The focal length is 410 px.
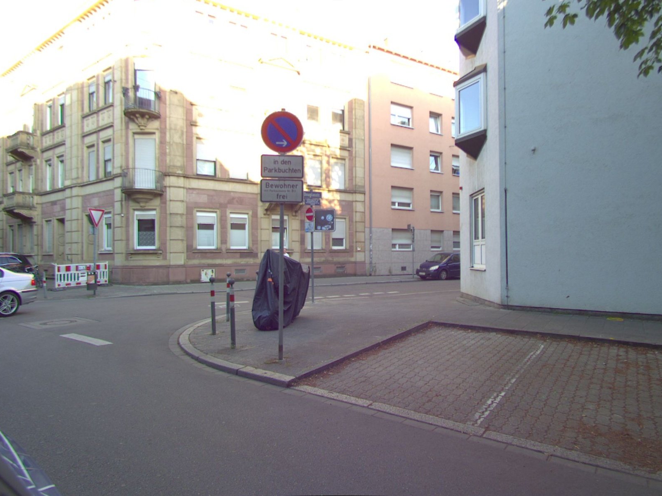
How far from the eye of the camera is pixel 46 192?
25.4m

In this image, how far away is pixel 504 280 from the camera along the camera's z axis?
951 centimetres

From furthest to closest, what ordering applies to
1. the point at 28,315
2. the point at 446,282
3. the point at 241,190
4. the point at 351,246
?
the point at 351,246, the point at 446,282, the point at 241,190, the point at 28,315

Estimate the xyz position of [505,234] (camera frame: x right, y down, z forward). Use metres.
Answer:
(4.08, -0.30, 9.53)

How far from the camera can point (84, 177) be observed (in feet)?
73.0

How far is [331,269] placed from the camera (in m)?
24.3

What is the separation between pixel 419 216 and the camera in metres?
28.0

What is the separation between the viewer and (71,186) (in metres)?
22.9

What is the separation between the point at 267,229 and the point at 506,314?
50.1 feet

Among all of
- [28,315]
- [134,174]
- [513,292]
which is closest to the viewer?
[513,292]

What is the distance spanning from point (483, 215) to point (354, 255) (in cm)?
1439

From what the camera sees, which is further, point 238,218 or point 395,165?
point 395,165

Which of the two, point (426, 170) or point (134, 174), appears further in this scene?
point (426, 170)

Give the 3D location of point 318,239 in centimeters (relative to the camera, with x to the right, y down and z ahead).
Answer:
(-70, -45, 2427)

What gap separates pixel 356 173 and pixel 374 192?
1.75 meters

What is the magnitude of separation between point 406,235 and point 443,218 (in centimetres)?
360

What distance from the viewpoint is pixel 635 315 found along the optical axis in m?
8.04

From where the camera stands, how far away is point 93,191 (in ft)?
70.9

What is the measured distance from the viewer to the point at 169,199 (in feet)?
64.7

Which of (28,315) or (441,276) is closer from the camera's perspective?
(28,315)

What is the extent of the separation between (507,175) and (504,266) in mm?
2070

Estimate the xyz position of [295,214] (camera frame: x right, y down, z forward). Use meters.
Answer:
(-1.96, -1.82, 23.00)

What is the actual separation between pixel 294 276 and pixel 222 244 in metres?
13.6
